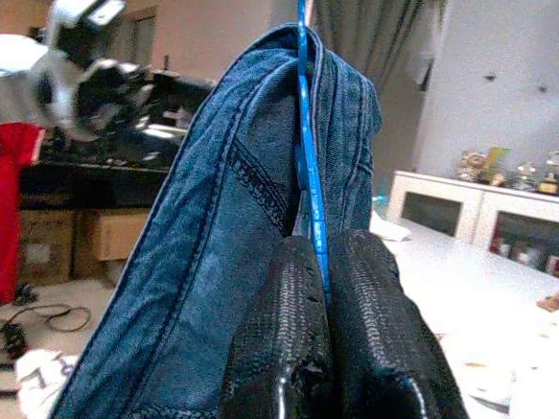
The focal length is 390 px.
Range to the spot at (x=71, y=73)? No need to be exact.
0.30 meters
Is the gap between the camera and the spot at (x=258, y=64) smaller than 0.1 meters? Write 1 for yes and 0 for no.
0
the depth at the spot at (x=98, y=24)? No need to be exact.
0.28 meters
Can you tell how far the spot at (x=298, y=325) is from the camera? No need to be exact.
0.06 meters
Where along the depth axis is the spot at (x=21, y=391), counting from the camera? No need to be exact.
1.08 meters
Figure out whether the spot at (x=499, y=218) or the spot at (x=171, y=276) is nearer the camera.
The spot at (x=171, y=276)
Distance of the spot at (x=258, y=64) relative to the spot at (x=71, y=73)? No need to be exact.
0.20 meters
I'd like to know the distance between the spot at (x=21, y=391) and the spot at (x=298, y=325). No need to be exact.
1.35 meters
